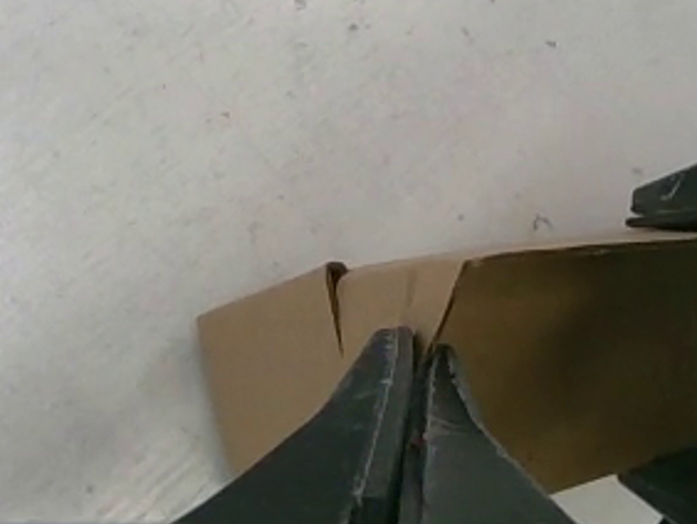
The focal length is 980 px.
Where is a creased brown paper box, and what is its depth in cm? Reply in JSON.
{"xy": [614, 352], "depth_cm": 18.4}
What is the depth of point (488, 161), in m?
0.309
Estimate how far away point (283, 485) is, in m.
0.088
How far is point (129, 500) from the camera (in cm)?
24.9
